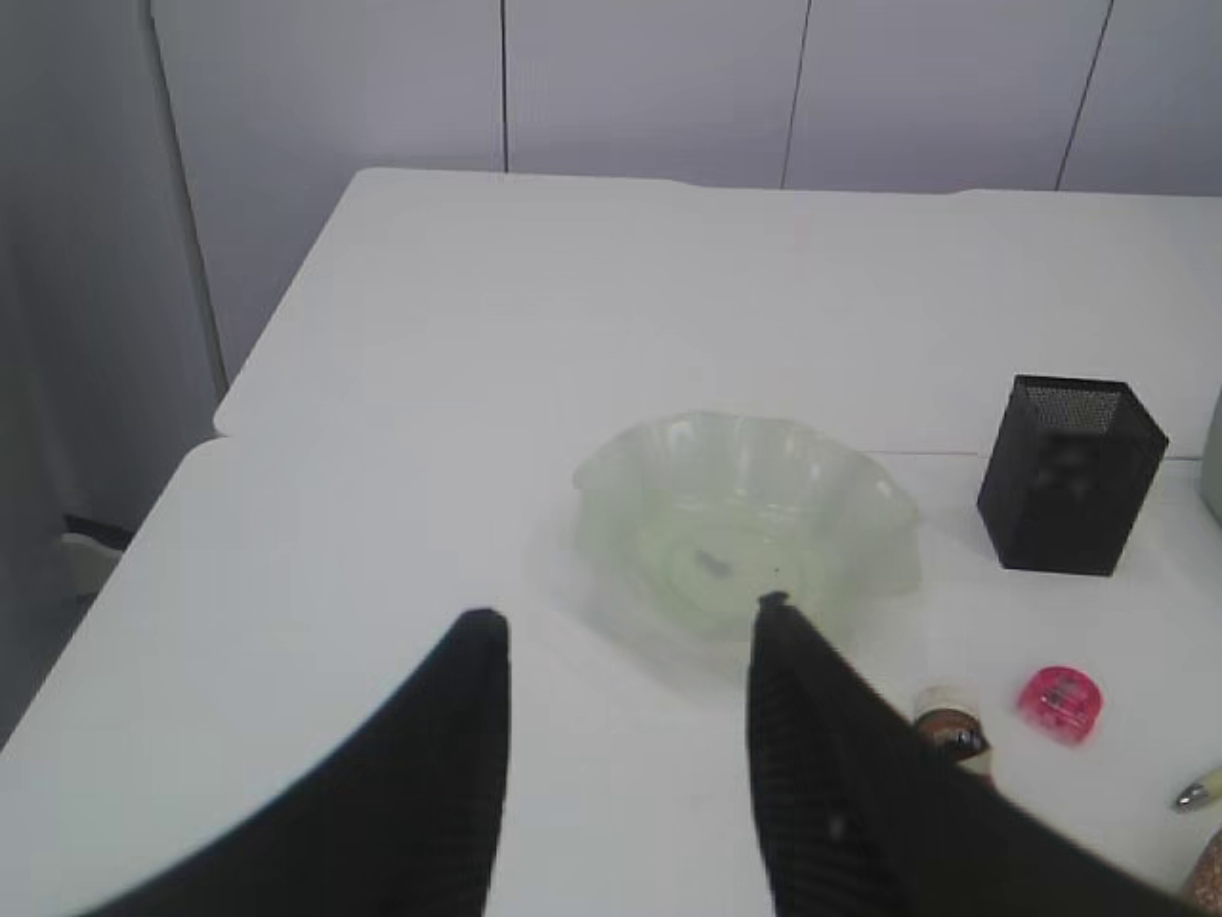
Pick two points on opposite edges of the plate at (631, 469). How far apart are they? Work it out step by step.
Real size ≈ 20.8 cm
Edge pixels: (577, 541), (916, 520)
Size in the image = √((916 - 577)² + (541 - 520)²) = 340 px
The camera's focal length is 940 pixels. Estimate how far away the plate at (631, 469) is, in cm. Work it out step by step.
Distance from the camera = focal length × real size / size in the image = 940 × 20.8 / 340 = 57.5 cm
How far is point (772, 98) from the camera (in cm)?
111.7
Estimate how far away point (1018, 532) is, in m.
0.605
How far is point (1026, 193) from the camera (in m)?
1.197
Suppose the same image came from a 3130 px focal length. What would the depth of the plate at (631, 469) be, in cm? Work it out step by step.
Distance from the camera = focal length × real size / size in the image = 3130 × 20.8 / 340 = 191.5 cm
